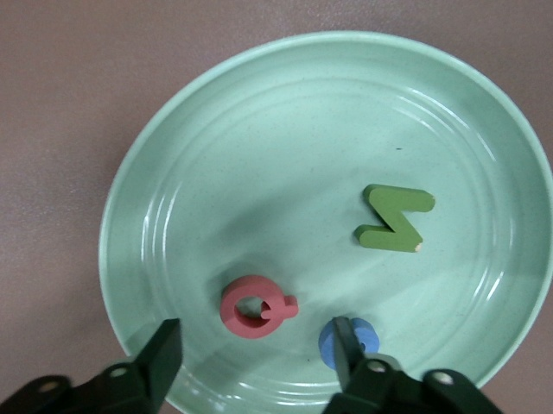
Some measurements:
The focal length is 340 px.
I'd like to know the distance between the surface at [90, 202] and the surface at [262, 228]. Tell me briefly.

Between the surface at [90, 202] and the surface at [262, 228], the distance is 0.081 metres.

How far is the surface at [518, 37] from the surface at [447, 172]? Tell me briefly.

The surface at [447, 172] lies at a distance from the surface at [518, 37] of about 0.064 metres.

Please verify whether the lens is less than 0.32 metres from the surface at [331, 97].

Yes

Report the depth value at the surface at [438, 366]. Tell me briefly.

The surface at [438, 366] lies at roughly 0.175 metres from the camera.

Now find how far the surface at [438, 366] is from the surface at [331, 97]. Tell me briefly.

As the crow flies, the surface at [331, 97] to the surface at [438, 366] is 0.149 metres.

Does the surface at [518, 37] fall at a range of less than 0.2 metres from the camera?

Yes

How far away from the viewer does the surface at [262, 228] sit? Tell me briefly.

The depth of the surface at [262, 228] is 0.159 metres.

